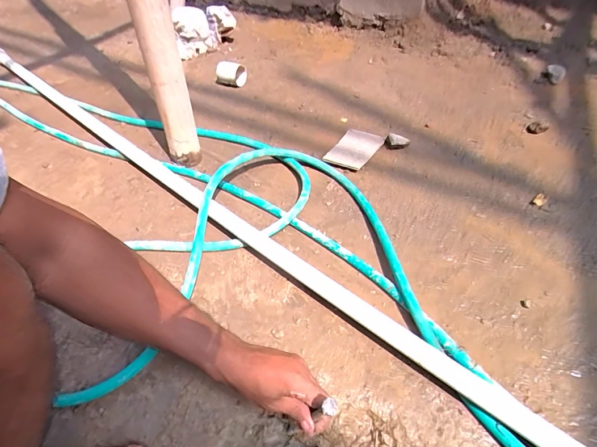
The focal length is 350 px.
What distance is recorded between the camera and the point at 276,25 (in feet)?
4.728

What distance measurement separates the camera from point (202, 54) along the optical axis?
1266 mm

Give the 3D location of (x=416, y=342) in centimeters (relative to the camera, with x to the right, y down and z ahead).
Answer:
(17.2, 17.4, 50.8)

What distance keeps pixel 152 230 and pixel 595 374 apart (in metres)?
0.790

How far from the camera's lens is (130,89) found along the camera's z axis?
114.0 cm

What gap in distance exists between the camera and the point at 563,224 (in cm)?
70.5

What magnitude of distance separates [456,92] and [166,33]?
86.7 centimetres

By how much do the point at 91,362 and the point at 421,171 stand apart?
755 mm

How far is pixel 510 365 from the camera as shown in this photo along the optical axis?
1.709ft

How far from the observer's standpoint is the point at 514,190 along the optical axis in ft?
2.545

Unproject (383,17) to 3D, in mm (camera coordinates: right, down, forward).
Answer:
(321, -772, 1307)

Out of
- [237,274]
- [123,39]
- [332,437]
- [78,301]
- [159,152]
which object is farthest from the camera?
[123,39]

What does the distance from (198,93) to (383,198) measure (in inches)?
27.02

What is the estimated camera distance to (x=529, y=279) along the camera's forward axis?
24.55 inches

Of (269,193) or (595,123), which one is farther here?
(595,123)

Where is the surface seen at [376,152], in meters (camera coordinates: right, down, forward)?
(0.196, -0.179, 0.874)

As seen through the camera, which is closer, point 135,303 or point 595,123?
point 135,303

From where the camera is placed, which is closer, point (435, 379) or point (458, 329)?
point (435, 379)

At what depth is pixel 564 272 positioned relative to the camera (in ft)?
2.083

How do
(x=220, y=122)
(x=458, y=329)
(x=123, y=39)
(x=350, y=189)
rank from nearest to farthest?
(x=458, y=329), (x=350, y=189), (x=220, y=122), (x=123, y=39)

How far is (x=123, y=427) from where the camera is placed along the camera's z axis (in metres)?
0.482

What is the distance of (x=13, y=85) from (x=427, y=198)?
4.321 ft

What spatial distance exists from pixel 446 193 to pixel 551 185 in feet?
0.789
